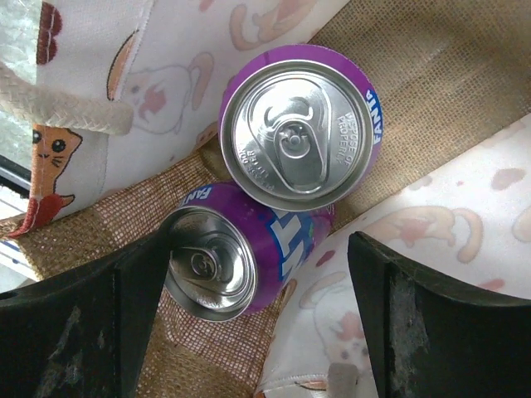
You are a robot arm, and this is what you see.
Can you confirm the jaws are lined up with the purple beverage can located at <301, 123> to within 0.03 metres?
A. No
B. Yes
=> A
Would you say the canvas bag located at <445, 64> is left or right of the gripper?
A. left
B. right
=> B
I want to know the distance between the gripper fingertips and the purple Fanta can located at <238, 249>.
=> 2.2 centimetres
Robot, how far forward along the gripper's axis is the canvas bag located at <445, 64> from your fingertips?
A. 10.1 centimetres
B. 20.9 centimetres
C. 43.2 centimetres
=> A
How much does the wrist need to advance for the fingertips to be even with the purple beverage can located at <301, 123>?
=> 0.6 centimetres
